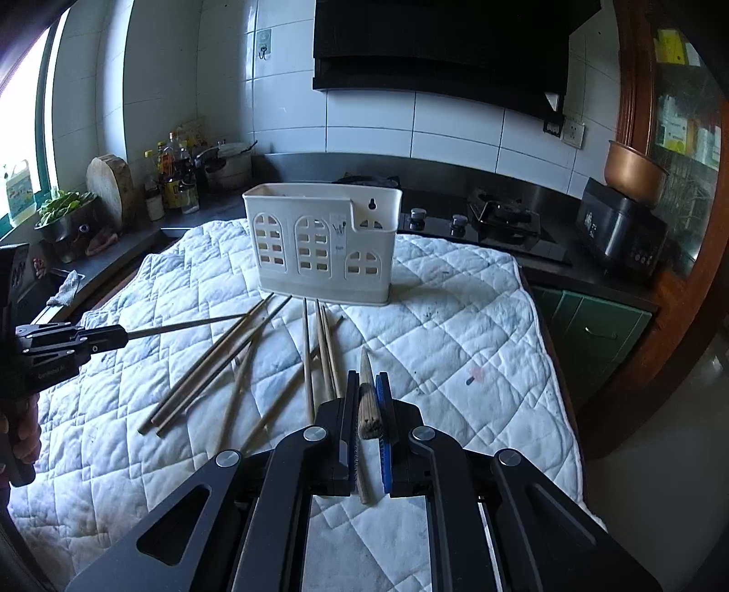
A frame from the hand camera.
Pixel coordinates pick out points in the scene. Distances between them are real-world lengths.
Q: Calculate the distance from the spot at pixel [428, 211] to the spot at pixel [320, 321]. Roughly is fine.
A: 0.57 m
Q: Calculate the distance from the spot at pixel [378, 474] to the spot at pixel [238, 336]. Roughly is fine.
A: 0.22 m
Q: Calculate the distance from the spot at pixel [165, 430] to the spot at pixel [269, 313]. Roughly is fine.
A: 0.20 m
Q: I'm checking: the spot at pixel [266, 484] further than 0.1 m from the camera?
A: no
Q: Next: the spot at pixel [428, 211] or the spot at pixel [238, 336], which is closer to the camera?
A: the spot at pixel [238, 336]
